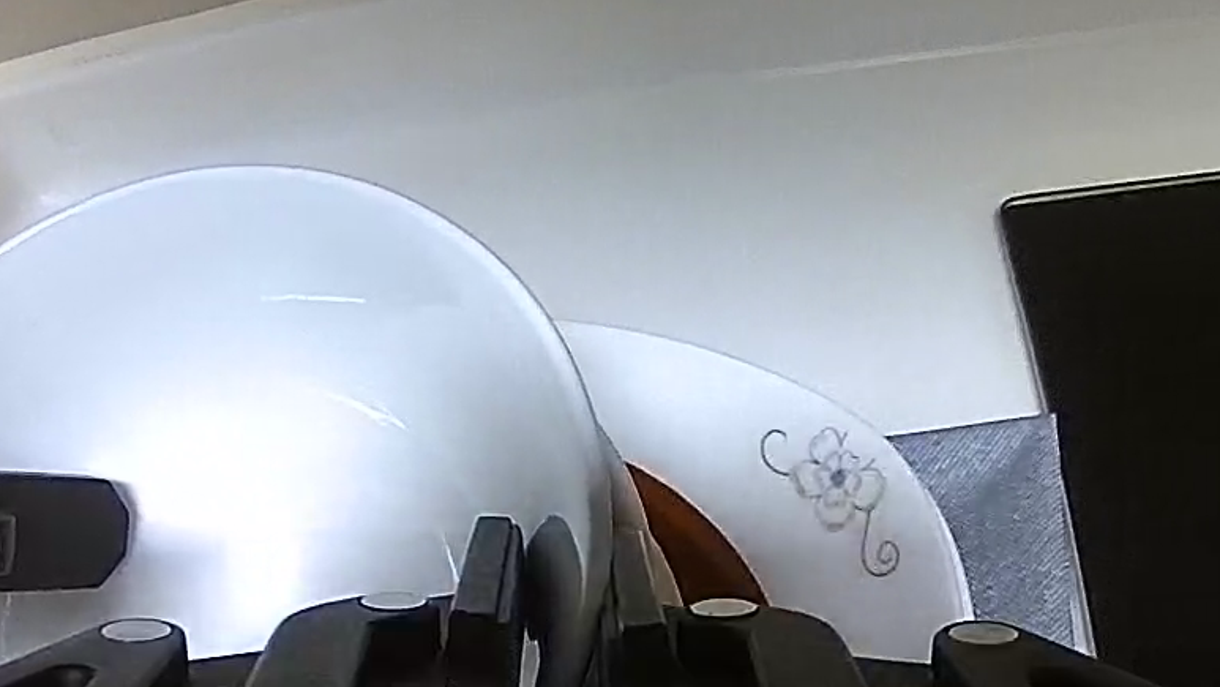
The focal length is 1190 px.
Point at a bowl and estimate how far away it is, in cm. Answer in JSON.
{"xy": [303, 375], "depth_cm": 17.2}
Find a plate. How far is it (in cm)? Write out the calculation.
Pixel: (812, 496)
Opposite edges: (713, 525), (834, 403)
Apparent size = √((834 − 713)² + (525 − 403)²) = 172 px
True size ≈ 3.7 cm
Depth = focal length × true size ÷ apparent size = 1190 × 3.7 ÷ 172 = 25.6 cm
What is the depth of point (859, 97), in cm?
36.7
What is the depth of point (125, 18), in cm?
40.4
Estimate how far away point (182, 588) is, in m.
0.17
